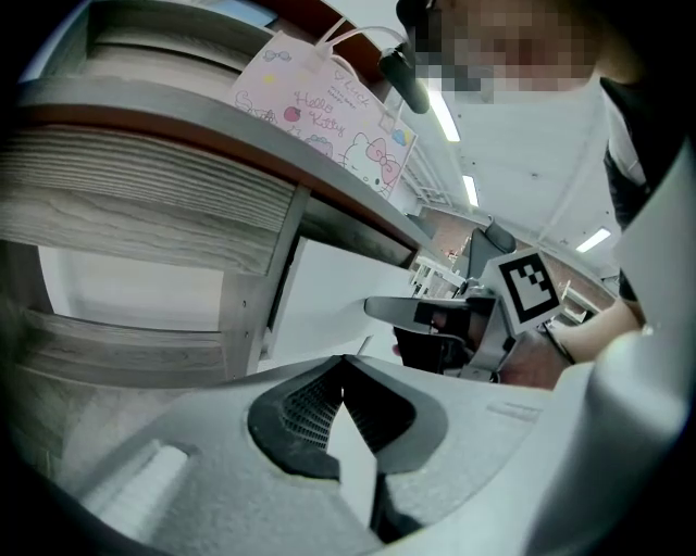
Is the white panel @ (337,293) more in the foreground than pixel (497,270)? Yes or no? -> no
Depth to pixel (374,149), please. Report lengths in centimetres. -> Somewhere near 27.6 cm.
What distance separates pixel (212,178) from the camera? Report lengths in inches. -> That's 2.7 in.
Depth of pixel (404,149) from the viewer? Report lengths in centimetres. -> It's roughly 30.3 cm from the lens.
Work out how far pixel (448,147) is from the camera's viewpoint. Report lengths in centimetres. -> It's roughly 208.6 cm from the lens.
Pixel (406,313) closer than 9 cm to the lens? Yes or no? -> no
